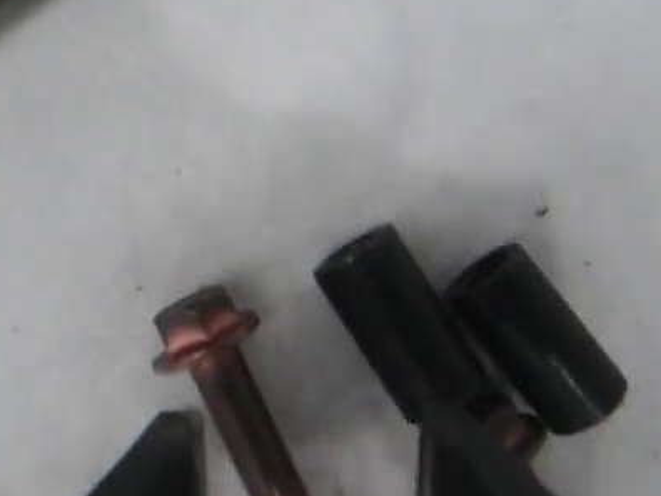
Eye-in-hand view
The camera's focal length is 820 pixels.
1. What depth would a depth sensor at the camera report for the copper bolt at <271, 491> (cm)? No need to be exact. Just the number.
15
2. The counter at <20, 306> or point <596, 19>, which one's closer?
counter at <20, 306>
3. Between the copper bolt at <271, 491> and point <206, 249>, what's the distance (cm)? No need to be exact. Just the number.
5
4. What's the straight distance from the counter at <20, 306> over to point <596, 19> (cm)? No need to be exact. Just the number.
13
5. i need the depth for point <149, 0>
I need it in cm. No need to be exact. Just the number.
16
